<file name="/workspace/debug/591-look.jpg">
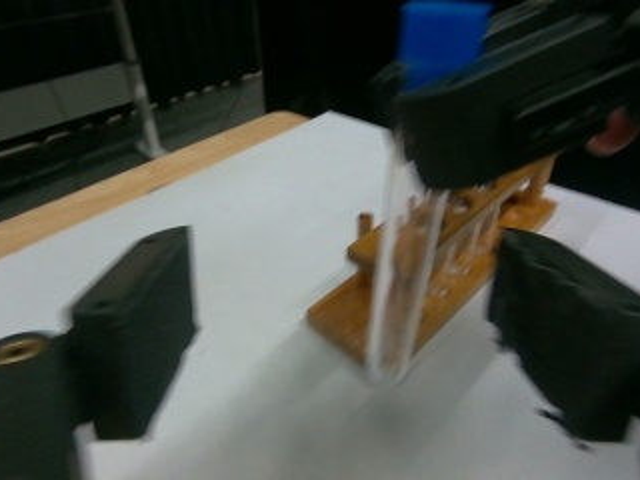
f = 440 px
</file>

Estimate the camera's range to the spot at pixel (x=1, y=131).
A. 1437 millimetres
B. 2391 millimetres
A
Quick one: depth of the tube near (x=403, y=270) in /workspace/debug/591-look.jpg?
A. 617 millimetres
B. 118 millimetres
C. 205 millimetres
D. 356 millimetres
B
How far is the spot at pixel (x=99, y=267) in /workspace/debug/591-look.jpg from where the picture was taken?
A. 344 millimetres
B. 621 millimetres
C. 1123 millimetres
A
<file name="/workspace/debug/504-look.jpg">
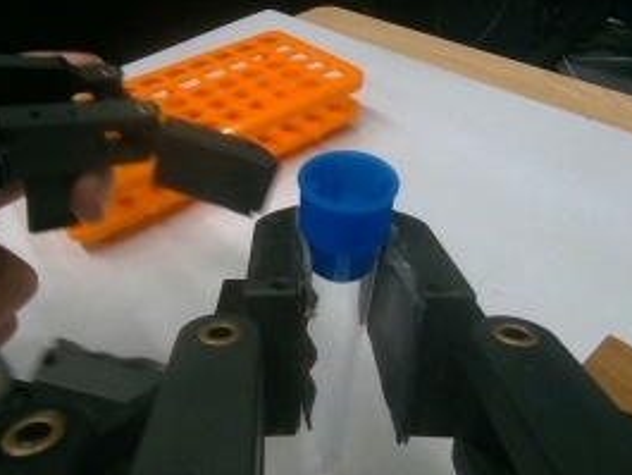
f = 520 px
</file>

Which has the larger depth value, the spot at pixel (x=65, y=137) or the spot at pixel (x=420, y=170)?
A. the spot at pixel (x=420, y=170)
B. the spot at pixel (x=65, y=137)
A
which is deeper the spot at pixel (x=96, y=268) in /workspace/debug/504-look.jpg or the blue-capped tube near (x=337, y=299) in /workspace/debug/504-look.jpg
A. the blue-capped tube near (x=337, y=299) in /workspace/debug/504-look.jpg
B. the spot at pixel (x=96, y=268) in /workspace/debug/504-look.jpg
B
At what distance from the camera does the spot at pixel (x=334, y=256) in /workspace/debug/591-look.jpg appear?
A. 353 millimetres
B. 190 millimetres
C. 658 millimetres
A
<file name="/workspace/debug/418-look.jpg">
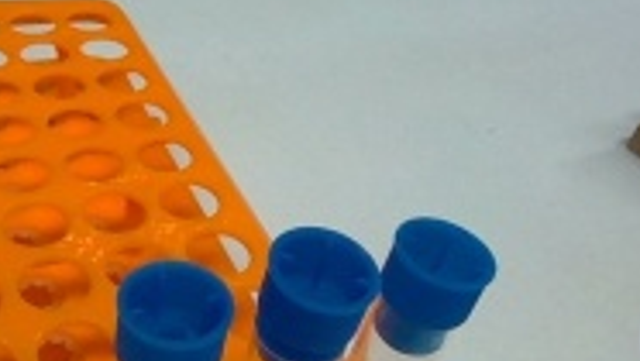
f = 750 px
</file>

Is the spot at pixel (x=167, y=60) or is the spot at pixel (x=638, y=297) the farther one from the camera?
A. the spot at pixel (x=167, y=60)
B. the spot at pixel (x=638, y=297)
A
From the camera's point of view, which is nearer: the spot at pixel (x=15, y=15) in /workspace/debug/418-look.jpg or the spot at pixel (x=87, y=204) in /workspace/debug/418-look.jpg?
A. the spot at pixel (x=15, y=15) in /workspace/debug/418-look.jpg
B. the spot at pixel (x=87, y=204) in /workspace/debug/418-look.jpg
B
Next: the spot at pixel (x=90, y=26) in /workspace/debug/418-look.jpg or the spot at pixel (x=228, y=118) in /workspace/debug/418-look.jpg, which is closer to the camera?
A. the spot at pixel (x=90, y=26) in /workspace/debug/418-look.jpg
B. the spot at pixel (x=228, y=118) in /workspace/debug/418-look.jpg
A
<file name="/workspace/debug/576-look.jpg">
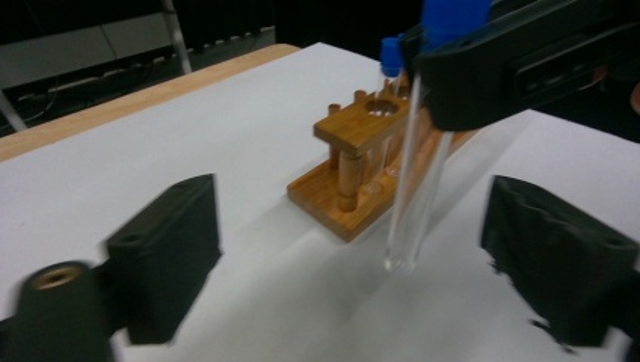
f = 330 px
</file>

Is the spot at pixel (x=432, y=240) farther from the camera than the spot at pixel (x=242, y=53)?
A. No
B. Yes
A
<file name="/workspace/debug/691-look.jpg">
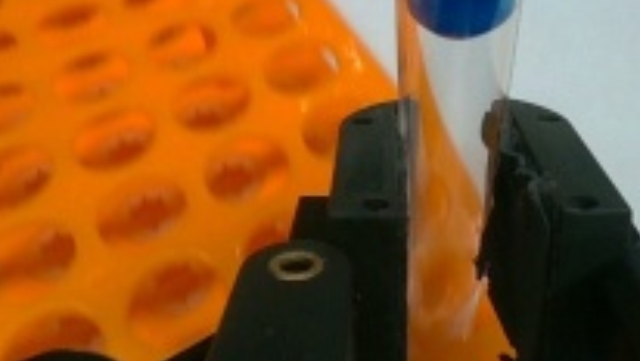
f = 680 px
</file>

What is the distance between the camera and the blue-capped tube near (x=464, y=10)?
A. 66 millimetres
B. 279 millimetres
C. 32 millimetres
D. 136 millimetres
A
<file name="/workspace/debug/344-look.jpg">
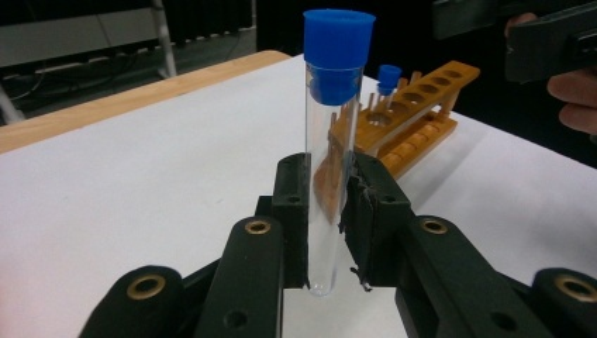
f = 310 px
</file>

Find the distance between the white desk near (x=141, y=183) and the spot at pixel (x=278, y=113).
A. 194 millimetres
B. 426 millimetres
A
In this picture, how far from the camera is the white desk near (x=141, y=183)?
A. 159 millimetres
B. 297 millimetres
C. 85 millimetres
B
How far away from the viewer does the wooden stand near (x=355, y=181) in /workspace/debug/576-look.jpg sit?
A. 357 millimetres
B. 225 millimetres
B
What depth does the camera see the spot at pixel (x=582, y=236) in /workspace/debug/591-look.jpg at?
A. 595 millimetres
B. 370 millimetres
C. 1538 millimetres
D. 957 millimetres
B
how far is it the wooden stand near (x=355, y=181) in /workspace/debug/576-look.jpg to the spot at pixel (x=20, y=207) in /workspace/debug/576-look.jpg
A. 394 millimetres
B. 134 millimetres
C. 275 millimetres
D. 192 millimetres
C
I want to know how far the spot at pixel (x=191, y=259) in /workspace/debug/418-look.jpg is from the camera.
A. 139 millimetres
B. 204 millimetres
B
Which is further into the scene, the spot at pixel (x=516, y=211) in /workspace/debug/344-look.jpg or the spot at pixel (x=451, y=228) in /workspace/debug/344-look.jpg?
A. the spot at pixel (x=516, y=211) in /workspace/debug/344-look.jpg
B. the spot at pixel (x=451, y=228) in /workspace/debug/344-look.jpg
A
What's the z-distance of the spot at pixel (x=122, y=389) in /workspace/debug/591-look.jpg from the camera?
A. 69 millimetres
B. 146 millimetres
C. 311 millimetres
A
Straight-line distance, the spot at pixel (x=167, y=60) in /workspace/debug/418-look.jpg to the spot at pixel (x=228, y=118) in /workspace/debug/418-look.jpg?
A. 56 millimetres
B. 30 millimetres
A
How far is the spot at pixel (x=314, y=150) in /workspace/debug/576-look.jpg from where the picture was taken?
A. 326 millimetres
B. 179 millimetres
A
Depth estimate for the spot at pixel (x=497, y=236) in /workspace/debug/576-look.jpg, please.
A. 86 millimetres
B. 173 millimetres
A
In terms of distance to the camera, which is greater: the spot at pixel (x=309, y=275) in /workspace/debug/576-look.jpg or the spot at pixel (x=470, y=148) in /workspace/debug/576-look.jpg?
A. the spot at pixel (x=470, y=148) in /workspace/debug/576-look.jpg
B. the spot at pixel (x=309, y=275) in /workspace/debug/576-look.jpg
A
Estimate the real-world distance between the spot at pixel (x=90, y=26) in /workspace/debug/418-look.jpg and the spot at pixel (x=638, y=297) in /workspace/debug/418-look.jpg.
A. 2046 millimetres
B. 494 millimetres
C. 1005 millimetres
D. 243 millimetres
D
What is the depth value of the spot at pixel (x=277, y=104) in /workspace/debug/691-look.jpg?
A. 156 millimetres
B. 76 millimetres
A
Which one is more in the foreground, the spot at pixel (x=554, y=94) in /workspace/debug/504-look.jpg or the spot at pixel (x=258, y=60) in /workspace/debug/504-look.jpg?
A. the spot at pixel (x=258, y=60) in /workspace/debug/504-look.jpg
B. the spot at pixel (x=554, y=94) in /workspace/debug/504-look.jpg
A
